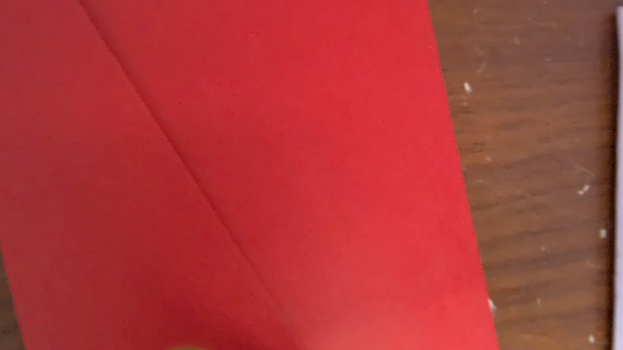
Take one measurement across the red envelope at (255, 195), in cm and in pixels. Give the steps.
True size: about 10.8 cm
Opposite edges: (1, 248), (458, 153)
Size in pixels = sqrt((458 - 1)^2 + (248 - 153)^2) = 467 px
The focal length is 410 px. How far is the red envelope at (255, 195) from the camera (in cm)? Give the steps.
Depth = focal length * true size / size in pixels = 410 * 10.8 / 467 = 9.5 cm
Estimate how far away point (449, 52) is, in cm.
11.1
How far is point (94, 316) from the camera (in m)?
0.09
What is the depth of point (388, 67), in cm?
10.6
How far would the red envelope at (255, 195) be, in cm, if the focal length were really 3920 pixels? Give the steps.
Depth = focal length * true size / size in pixels = 3920 * 10.8 / 467 = 90.7 cm
